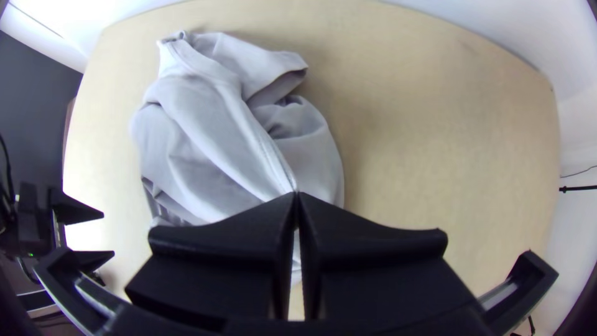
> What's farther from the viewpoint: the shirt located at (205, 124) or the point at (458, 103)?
the point at (458, 103)
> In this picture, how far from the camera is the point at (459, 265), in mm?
189 mm
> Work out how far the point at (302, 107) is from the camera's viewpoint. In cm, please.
20.3 cm
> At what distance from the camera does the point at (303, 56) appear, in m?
0.258 m
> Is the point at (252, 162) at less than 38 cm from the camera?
yes
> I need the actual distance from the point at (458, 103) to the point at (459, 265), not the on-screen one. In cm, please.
22.1 cm
